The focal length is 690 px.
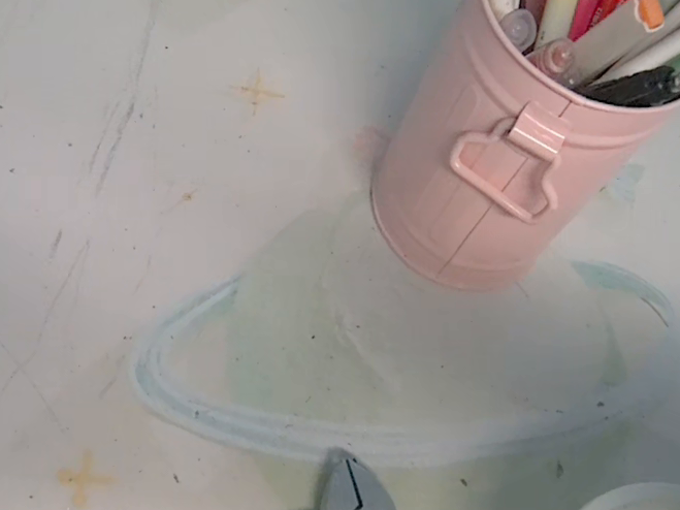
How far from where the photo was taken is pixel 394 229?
14.14 inches

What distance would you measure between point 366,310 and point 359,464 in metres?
0.075

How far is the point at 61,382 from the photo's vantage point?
28.3cm

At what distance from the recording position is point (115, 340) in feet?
0.983

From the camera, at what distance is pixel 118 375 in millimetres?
292

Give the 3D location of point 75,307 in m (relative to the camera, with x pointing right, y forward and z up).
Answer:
(-0.121, 0.302, -0.022)

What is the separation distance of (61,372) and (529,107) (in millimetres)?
209

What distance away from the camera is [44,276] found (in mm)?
306

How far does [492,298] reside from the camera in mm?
366

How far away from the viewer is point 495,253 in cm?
34.2

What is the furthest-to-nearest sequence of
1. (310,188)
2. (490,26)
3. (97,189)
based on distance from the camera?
1. (310,188)
2. (97,189)
3. (490,26)

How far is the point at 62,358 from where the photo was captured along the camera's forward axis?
0.288 metres

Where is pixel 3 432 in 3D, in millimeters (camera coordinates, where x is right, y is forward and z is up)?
(-141, 266, -68)

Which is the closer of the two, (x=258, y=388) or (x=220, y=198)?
(x=258, y=388)

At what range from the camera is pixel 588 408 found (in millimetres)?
350

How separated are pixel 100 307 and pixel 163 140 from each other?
95mm

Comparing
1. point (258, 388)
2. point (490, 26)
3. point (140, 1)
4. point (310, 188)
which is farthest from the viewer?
point (140, 1)

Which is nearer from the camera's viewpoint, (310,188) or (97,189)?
(97,189)

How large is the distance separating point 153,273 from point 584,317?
0.217 meters

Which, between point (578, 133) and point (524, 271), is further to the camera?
point (524, 271)

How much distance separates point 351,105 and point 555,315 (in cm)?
15.0

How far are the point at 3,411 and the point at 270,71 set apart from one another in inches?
8.93

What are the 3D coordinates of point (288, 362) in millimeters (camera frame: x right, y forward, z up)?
(-25, 317, -48)
